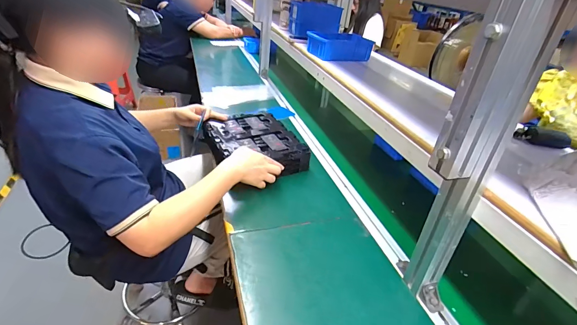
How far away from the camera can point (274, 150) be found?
2.706 feet

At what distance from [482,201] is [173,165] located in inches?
35.93

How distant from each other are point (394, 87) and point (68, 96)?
0.91 metres

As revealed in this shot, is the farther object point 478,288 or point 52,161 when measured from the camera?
point 478,288

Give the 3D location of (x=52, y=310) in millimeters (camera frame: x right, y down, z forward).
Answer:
(-870, 545, 1155)

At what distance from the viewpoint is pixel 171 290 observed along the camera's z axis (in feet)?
3.82

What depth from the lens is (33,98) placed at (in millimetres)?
574

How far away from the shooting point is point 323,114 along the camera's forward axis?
1.65 meters

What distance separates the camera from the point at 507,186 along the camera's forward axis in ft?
1.56

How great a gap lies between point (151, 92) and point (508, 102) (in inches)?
92.29

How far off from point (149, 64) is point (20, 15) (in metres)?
1.76

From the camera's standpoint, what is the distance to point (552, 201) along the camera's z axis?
403 mm

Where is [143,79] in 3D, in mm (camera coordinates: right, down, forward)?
(-997, -568, 2156)

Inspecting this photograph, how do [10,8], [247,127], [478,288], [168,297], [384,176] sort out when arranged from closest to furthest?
[10,8] → [478,288] → [247,127] → [384,176] → [168,297]

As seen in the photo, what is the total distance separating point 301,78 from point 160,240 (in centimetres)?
126.4

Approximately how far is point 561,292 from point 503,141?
0.19 m

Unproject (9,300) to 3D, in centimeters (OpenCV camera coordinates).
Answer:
(-97.5, 48.0, 109.8)

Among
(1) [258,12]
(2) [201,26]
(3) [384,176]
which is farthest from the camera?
(2) [201,26]

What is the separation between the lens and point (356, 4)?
200.3 centimetres

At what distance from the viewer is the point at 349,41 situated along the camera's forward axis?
3.311ft

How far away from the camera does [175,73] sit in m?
2.07

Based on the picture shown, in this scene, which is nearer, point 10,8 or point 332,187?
point 10,8

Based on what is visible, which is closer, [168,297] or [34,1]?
[34,1]
